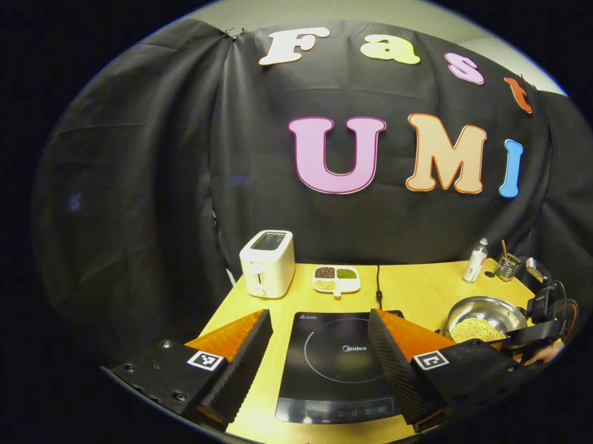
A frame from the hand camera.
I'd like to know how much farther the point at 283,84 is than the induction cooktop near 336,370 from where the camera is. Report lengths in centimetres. 28.8
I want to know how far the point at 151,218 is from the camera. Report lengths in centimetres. 47.4
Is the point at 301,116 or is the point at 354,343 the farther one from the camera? point at 301,116
